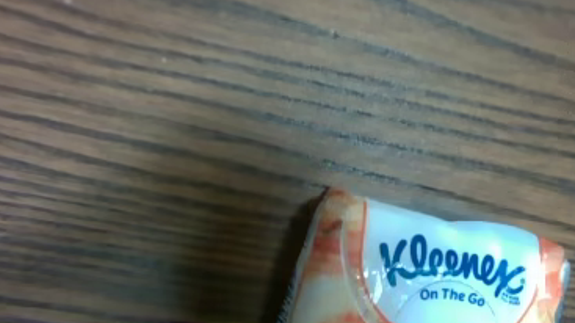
Which lies at a shorter distance from the camera: the spot at pixel (387, 268) or the spot at pixel (2, 74)?
Answer:
spot at pixel (387, 268)
Of the spot at pixel (390, 57) and the spot at pixel (525, 281), which lies nearer to the camera?
Answer:
spot at pixel (525, 281)
What's the straight distance from the spot at pixel (50, 317) over to the spot at pixel (525, 281) in centimeters?
Answer:
10.1
camera to the spot at pixel (229, 267) distance pls
Answer in centimeters.
Answer:
11.8
Estimate the distance from the camera to the spot at pixel (50, 317). Answer in centimeters.
Answer:
11.6
